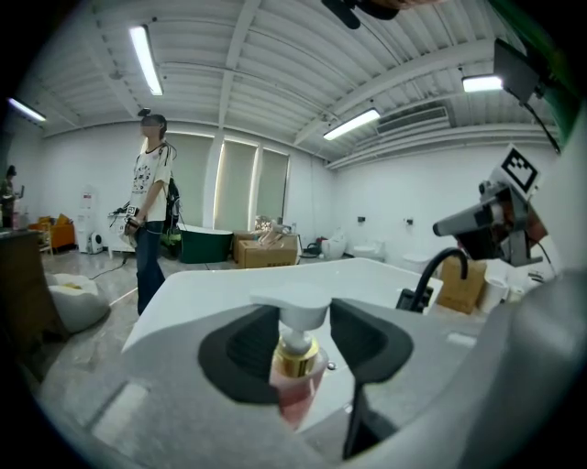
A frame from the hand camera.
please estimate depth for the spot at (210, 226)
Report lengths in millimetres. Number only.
2528
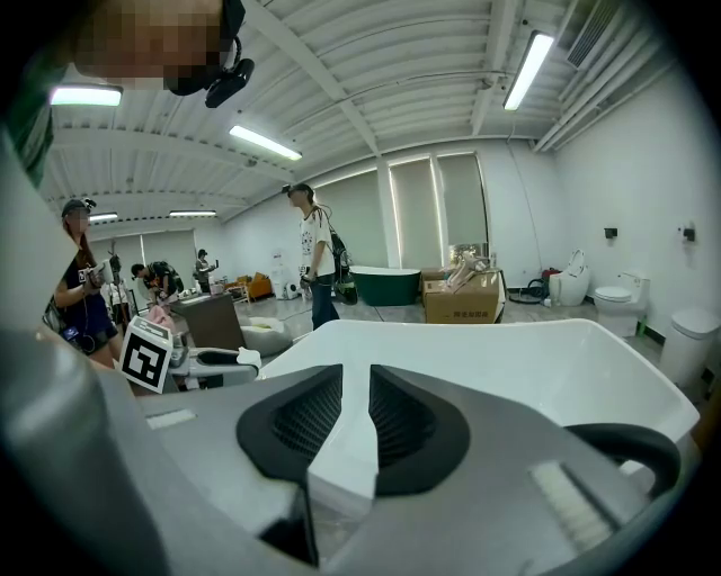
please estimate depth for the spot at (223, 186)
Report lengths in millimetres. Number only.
2860
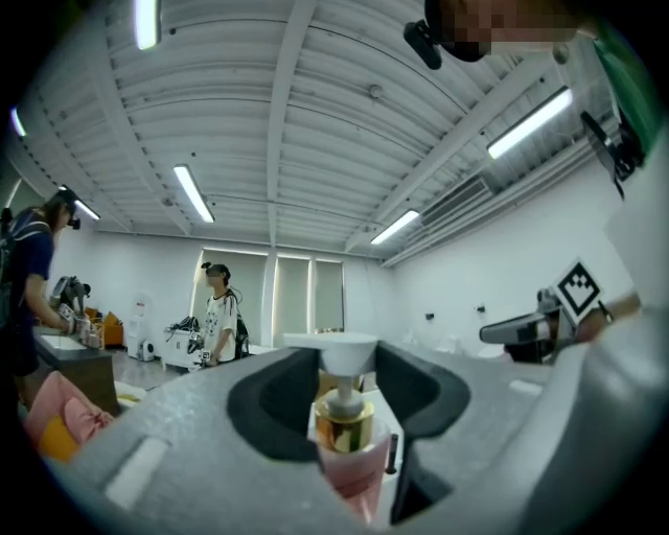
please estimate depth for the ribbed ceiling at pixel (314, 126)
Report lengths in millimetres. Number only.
1273
